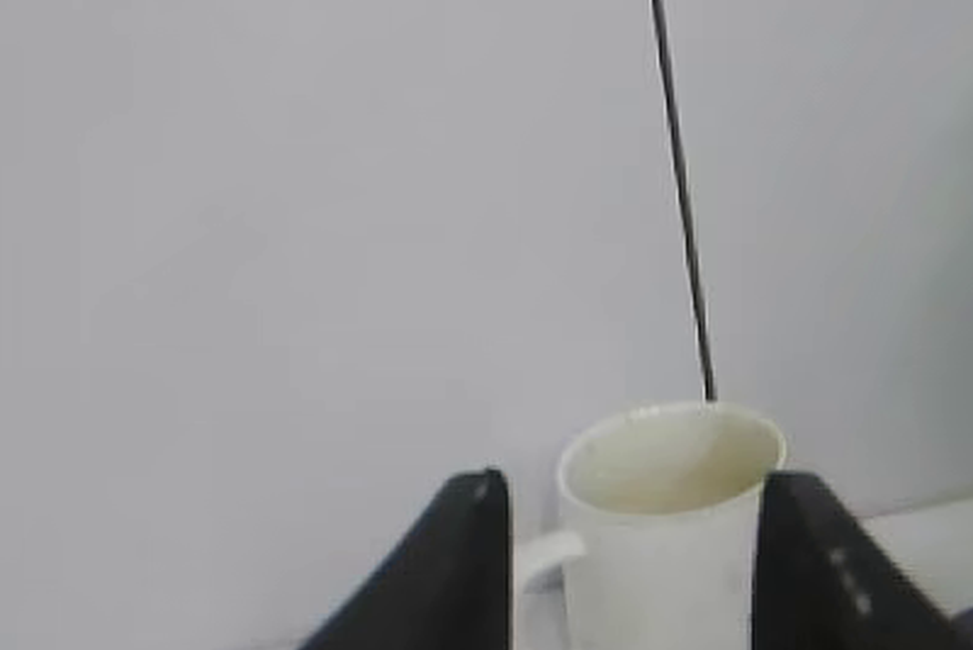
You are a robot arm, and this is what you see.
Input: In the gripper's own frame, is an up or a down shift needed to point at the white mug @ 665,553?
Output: down
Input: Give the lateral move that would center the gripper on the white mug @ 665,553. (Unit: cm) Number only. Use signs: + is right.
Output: 1.6
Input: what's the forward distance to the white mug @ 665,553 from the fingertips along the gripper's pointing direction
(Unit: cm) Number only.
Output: 22.0
